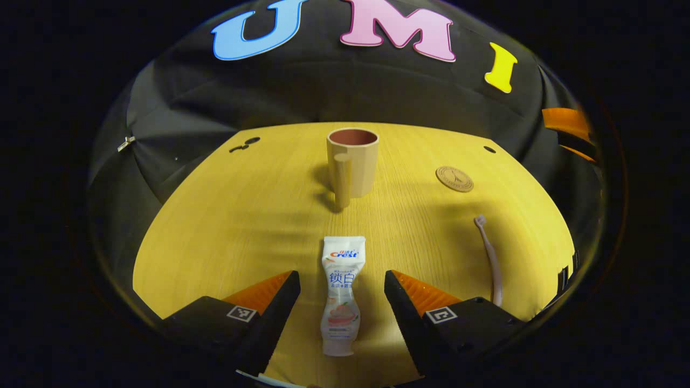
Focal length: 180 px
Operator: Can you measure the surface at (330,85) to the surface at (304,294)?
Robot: ~21.8 inches
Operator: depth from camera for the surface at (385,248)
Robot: Approximately 7.7 inches.
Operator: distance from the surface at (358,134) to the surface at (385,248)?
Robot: It's about 7.4 inches.
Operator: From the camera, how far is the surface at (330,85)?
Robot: Roughly 16.1 inches.
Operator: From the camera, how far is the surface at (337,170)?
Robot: Looks like 7.5 inches.
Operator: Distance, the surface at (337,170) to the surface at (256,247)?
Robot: approx 5.9 inches
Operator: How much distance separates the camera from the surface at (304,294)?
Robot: 6.0 inches, roughly.
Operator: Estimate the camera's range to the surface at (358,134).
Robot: Close to 9.7 inches.
